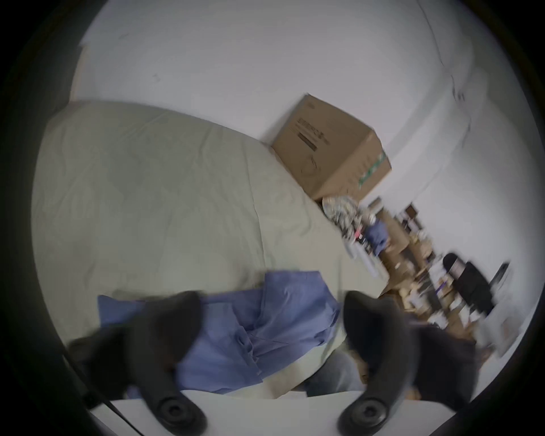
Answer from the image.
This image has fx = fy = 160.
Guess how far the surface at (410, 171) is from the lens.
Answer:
197.3 centimetres
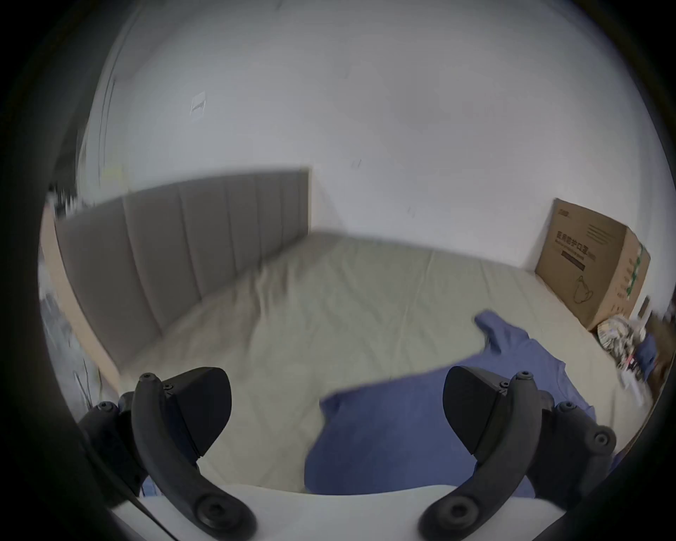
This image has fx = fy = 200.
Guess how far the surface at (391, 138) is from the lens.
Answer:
87.4 centimetres
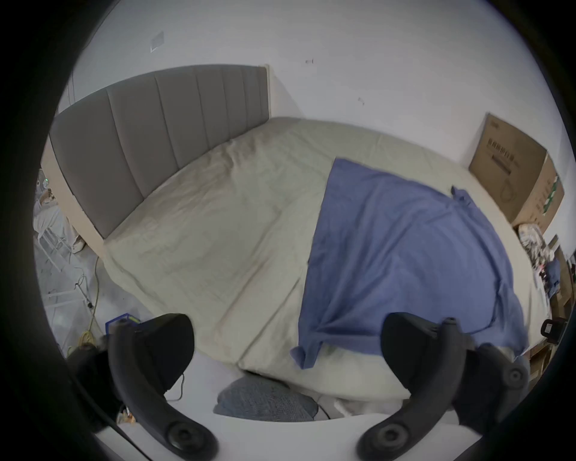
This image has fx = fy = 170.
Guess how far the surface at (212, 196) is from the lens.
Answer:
35.5 centimetres
